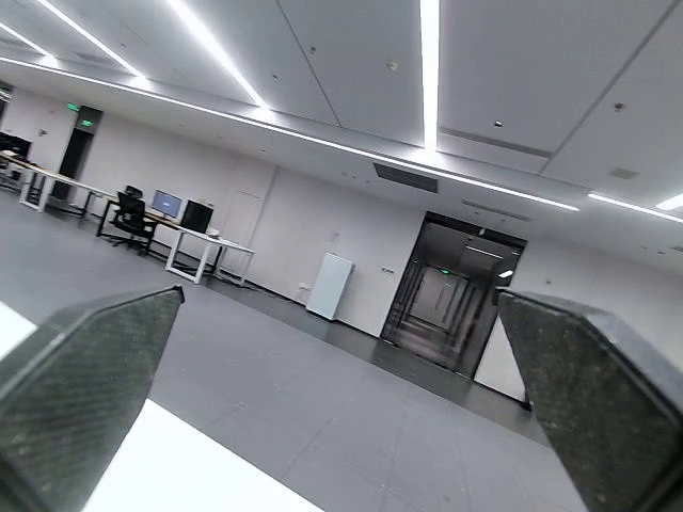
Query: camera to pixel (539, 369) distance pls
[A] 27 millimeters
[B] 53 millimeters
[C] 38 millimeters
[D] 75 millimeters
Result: [D] 75 millimeters
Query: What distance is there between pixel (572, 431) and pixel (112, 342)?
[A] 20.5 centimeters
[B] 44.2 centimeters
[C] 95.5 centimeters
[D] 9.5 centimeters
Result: [D] 9.5 centimeters
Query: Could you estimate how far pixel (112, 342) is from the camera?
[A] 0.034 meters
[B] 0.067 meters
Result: [B] 0.067 meters
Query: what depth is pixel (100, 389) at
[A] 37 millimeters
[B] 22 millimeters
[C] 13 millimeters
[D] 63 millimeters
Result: [D] 63 millimeters
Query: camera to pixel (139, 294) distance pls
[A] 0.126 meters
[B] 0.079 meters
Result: [B] 0.079 meters
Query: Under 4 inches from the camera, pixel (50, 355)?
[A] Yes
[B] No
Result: [A] Yes
